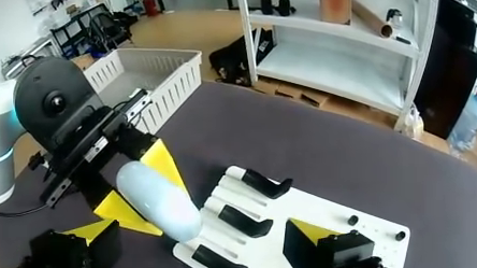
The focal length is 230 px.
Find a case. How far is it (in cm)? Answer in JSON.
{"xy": [158, 200], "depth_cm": 11.1}
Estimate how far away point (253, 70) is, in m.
1.616
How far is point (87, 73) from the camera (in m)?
0.573
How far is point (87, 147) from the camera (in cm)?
16.9
